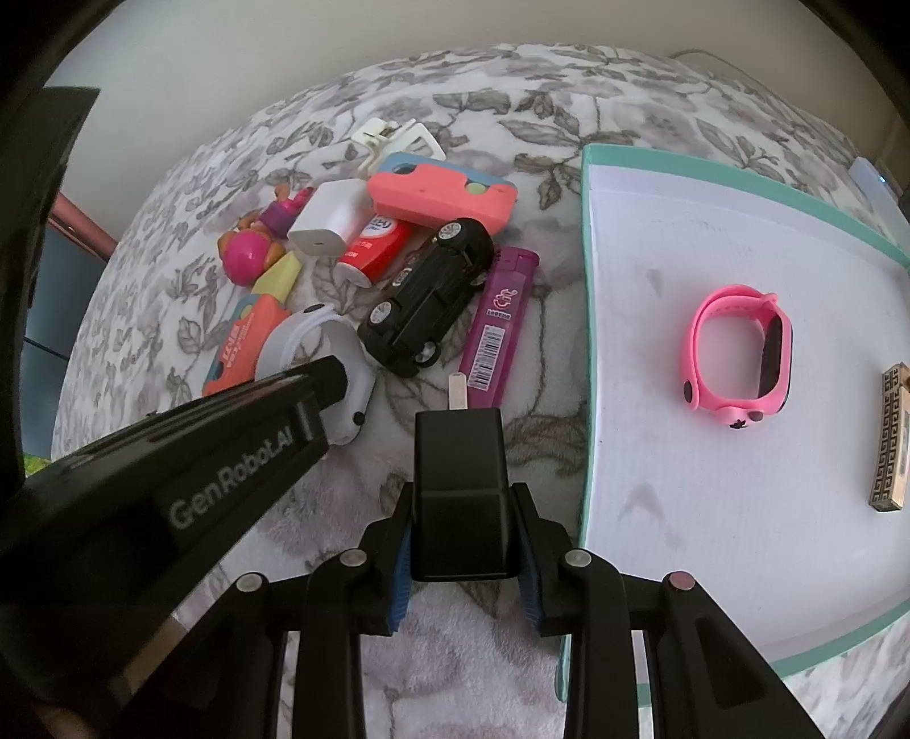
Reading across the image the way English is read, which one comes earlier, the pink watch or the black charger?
The black charger
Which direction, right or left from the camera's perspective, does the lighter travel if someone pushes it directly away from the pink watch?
Left
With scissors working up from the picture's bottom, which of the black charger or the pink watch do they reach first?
The black charger
